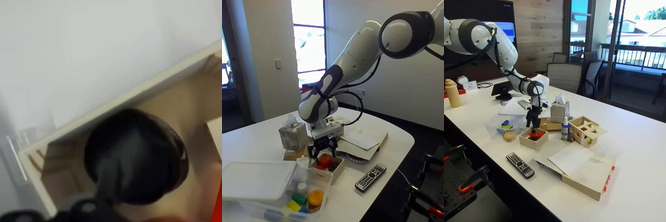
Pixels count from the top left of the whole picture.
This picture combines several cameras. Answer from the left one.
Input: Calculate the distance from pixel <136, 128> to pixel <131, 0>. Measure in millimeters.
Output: Straight line: 100 mm.
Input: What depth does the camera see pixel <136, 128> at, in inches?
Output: The camera is 7.3 in from pixel <136, 128>.
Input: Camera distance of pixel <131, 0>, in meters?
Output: I'd say 0.243 m.
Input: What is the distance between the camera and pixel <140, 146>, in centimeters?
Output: Approximately 18.4 cm.
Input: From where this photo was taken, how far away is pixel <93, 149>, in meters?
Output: The depth is 0.193 m.
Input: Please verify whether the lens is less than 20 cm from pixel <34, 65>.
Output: no
